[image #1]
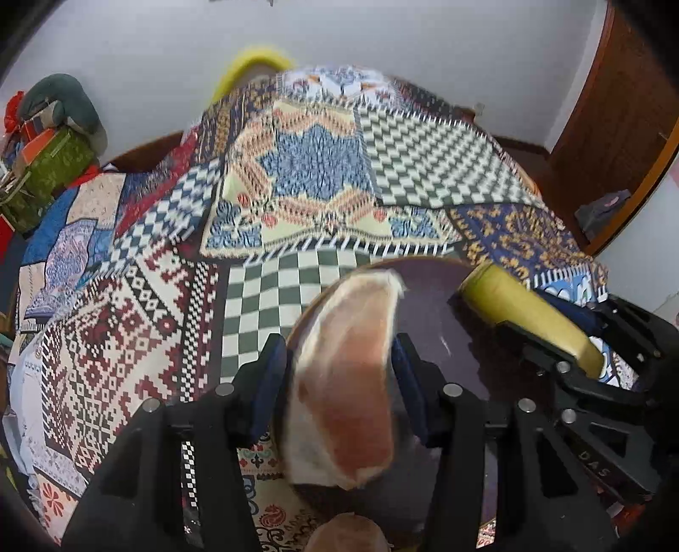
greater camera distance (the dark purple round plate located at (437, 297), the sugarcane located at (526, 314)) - the dark purple round plate
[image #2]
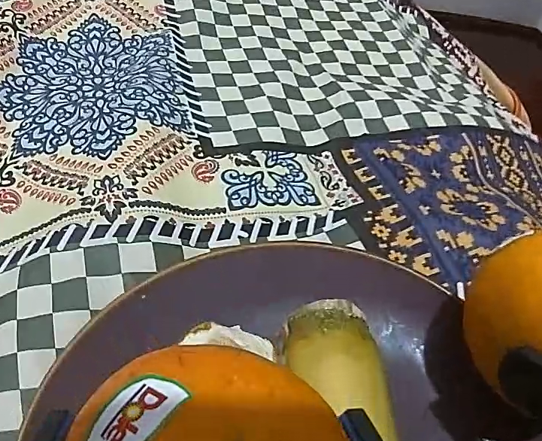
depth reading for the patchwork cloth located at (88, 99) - 0.250 metres
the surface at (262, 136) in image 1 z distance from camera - 0.258 metres
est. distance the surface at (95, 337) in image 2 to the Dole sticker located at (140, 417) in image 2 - 0.076 metres
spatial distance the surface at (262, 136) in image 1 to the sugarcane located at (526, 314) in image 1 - 0.298 metres
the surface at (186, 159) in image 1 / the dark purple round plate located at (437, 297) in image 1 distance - 0.376 metres
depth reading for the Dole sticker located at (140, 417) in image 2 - 0.075 metres
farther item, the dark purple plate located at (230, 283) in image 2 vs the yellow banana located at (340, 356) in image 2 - the dark purple plate
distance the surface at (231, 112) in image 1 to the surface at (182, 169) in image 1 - 0.123 metres
